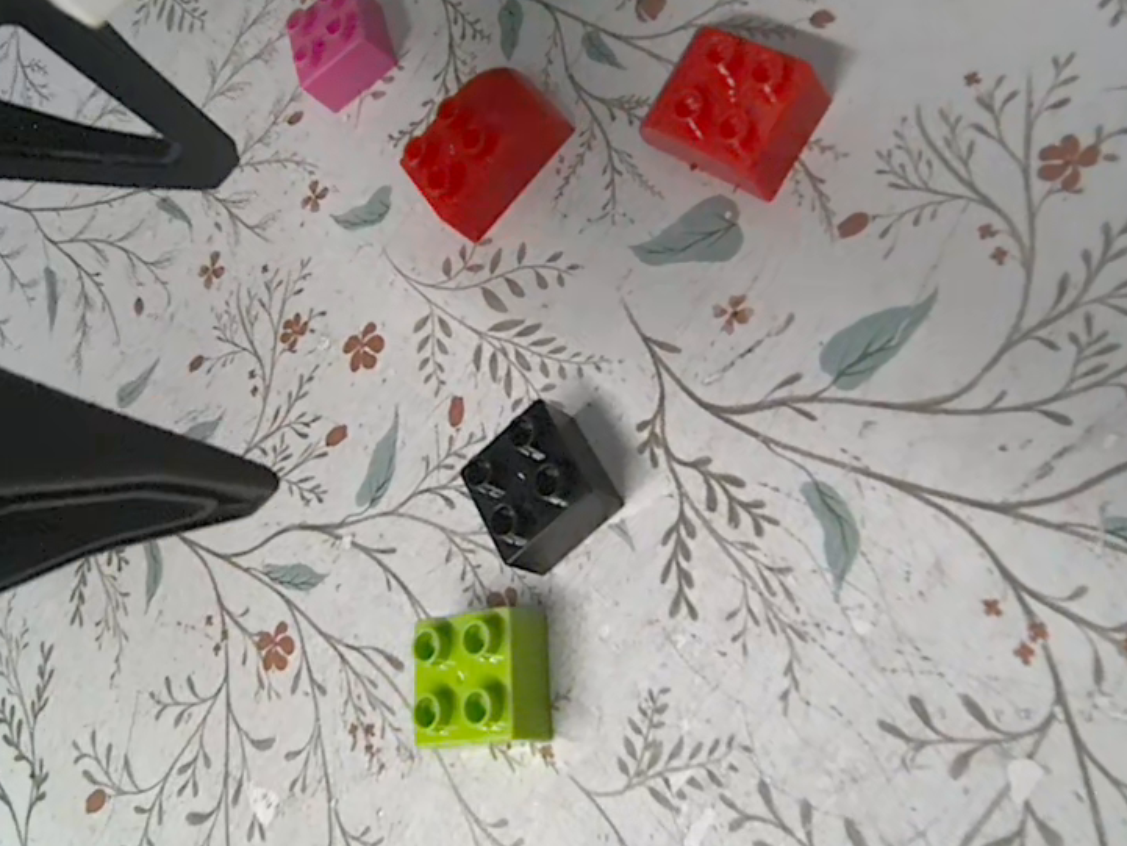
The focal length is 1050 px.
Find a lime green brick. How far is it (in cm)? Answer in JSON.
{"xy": [480, 659], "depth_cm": 27.7}
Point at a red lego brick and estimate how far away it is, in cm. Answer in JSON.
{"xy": [740, 105], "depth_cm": 28.6}
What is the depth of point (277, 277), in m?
0.39
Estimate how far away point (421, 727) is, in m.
0.28
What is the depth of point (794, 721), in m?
0.25
